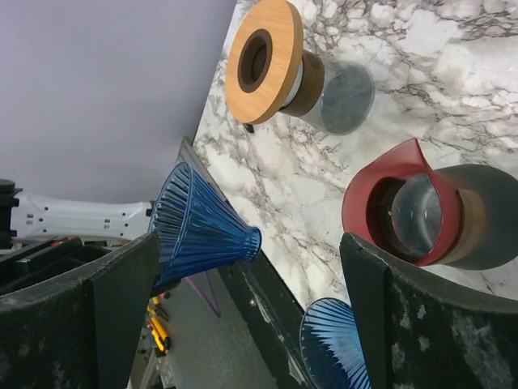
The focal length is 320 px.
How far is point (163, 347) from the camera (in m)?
0.829
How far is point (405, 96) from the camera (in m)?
0.336
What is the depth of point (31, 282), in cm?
19.6
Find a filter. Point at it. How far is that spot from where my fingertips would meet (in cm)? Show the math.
Where the fingertips would meet: at (249, 238), depth: about 14.9 cm
Filter: at (202, 232), depth: about 22.3 cm
Forward = object depth - fingertip depth = 22.3 - 14.9 = 7.4 cm
Right of the fingertips: about -3.5 cm
Down from the fingertips: about 0.6 cm
Straight-line distance = sqrt(forward^2 + right^2 + down^2) = sqrt(7.4^2 + (-3.5)^2 + 0.6^2) = 8.2 cm
